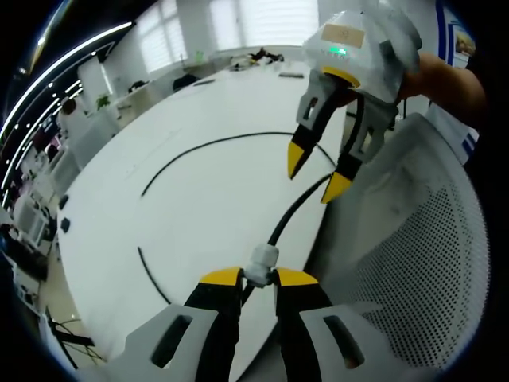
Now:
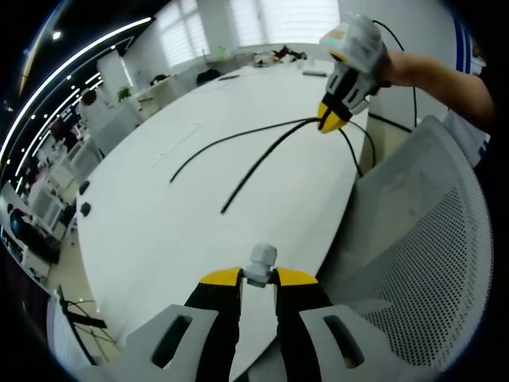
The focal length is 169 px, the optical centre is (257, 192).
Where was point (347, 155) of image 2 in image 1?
[324, 156]
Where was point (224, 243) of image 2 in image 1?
[200, 256]
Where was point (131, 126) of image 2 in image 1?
[108, 135]
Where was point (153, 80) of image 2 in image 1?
[132, 87]
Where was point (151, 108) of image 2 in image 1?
[129, 116]
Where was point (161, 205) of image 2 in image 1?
[136, 218]
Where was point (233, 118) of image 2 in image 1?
[207, 124]
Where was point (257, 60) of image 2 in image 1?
[233, 63]
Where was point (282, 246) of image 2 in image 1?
hidden
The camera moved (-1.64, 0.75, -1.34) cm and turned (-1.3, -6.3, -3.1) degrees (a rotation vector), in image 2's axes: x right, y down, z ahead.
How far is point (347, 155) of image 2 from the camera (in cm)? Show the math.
Same point in image 1: (324, 156)
Lens distortion: too large to triangulate
Depth by eye ≈ 39.0 cm
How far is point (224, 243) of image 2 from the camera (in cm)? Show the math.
Same point in image 1: (200, 256)
Lens distortion: too large to triangulate
Depth by eye ≈ 30.1 cm
